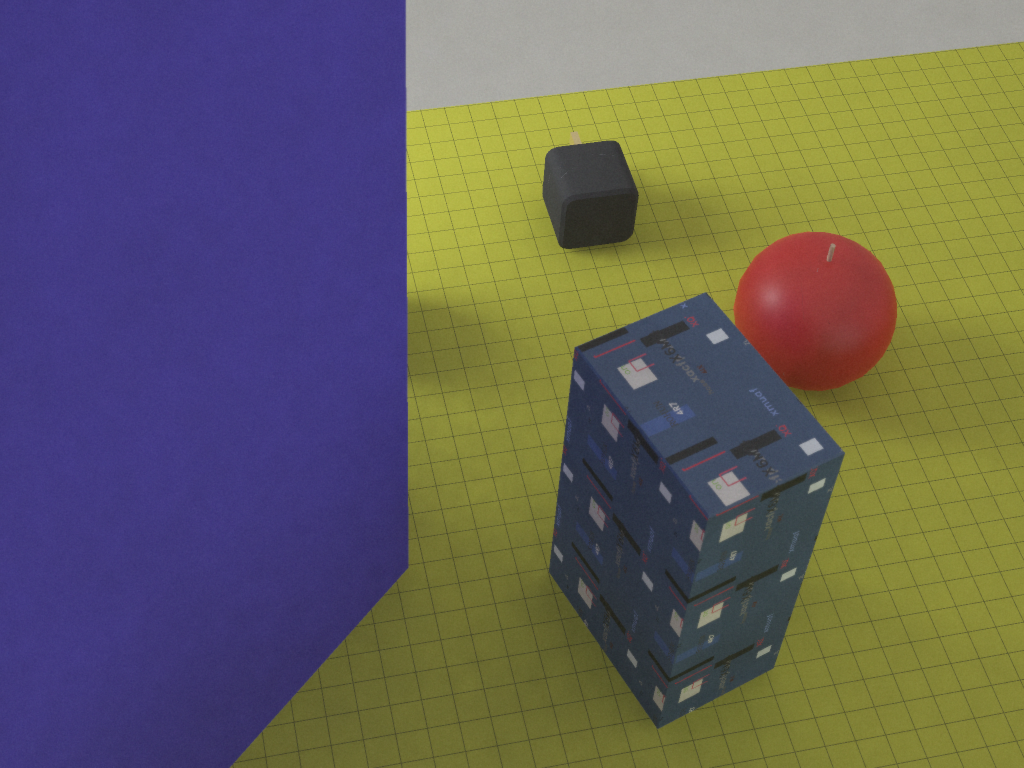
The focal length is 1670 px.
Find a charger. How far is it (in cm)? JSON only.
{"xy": [589, 193], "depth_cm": 88.5}
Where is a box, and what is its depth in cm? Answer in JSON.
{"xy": [686, 504], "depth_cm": 61.8}
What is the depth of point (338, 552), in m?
0.70
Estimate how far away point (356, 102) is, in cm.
53.2
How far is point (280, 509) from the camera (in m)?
0.63
